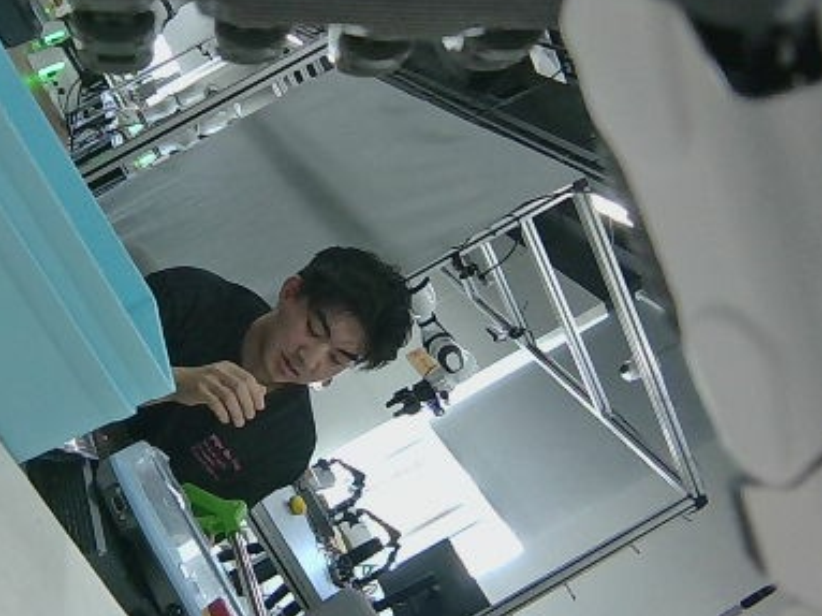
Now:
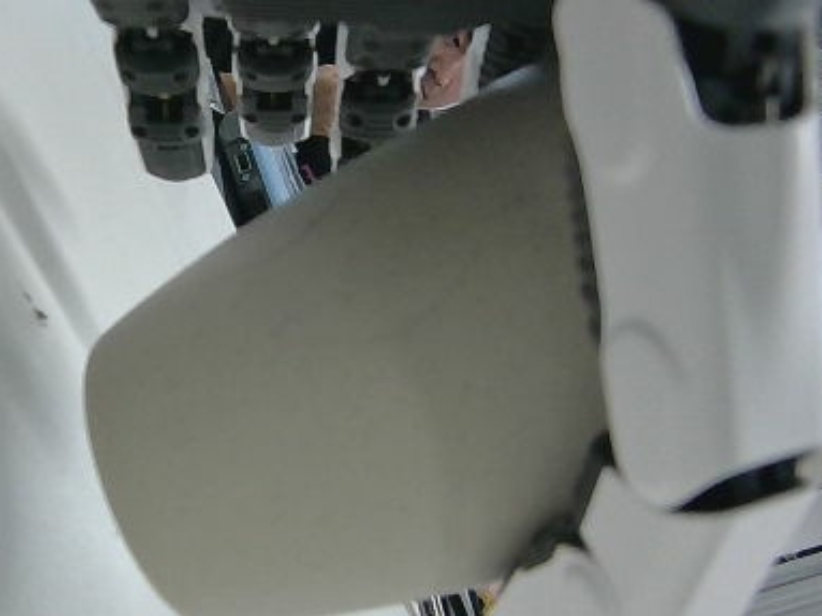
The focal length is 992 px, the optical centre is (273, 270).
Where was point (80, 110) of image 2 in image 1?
out of view
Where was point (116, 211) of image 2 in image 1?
out of view
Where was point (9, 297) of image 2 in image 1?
out of view
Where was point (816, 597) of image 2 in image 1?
out of view
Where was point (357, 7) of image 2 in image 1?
on the gripper
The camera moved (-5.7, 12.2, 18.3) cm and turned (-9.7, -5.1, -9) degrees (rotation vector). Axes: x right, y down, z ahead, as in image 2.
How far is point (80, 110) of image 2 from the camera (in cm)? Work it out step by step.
In image 1: out of view, so can't triangulate
Depth ~ 34.5 cm
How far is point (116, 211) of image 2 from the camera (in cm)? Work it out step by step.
In image 1: out of view, so can't triangulate
Depth ~ 34.7 cm
